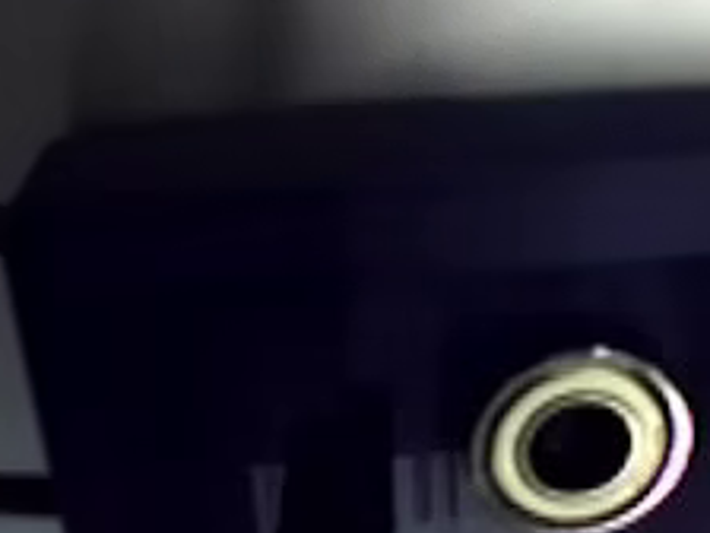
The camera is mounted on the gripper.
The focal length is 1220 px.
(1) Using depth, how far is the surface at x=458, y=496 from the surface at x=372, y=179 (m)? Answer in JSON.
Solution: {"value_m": 0.066}
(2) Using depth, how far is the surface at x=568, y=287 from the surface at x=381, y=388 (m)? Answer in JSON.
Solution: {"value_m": 0.032}
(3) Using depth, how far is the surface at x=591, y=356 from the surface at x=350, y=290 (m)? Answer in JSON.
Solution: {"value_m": 0.037}
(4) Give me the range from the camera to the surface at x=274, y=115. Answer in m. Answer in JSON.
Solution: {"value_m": 0.174}
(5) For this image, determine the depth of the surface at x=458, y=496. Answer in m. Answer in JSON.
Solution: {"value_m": 0.196}
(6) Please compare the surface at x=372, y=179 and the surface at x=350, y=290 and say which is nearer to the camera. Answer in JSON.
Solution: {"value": "surface at x=372, y=179"}
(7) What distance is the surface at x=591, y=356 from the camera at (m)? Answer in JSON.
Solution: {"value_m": 0.174}
